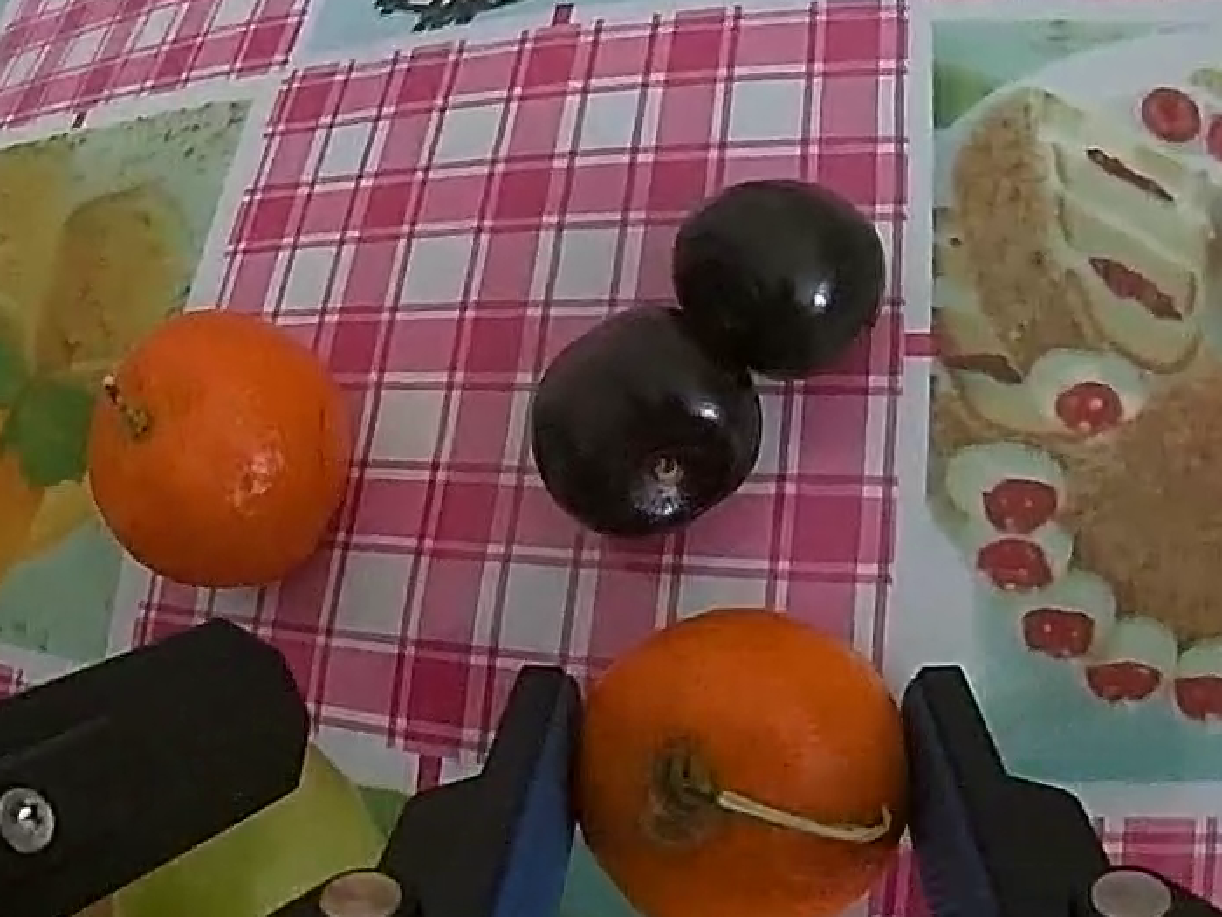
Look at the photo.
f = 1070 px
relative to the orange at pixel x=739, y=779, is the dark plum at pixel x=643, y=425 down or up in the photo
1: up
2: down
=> 1: up
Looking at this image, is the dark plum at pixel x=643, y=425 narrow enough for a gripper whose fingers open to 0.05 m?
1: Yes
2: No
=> 1: Yes
